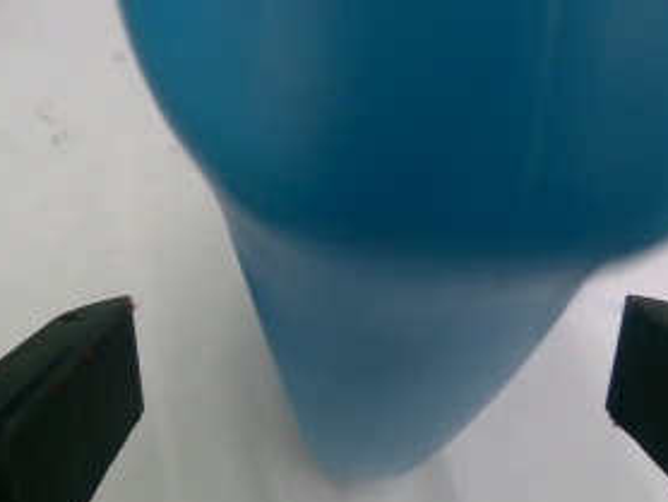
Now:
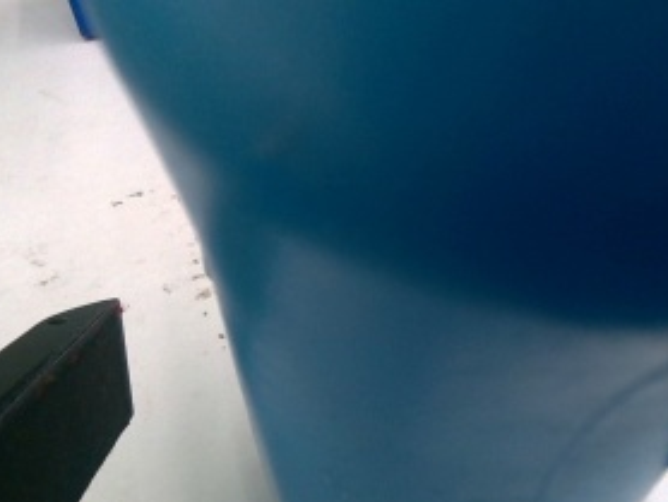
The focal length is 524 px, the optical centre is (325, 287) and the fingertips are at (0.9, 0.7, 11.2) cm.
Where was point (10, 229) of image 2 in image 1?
[15, 81]
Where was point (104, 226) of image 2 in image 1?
[108, 83]
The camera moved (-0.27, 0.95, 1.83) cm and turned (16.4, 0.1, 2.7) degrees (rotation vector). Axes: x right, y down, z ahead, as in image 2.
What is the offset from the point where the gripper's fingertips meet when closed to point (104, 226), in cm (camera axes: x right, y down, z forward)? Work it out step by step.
In image 1: (108, 83)
Lens distortion: small, but there's too little parallax to triangulate reliably
Depth ≈ 24.2 cm
Right of the camera = (x - centre x) · depth / focal length = (104 - 325) · 24.2 / 524 = -10.2 cm
Down from the camera = (y - centre y) · depth / focal length = (226 - 287) · 24.2 / 524 = -2.8 cm
Offset = (right, down, depth) - fingertips = (-10.2, -2.8, 24.2) - (0.9, 0.7, 11.2) = (-11.1, -3.5, 13.0) cm
Between the fingers? no
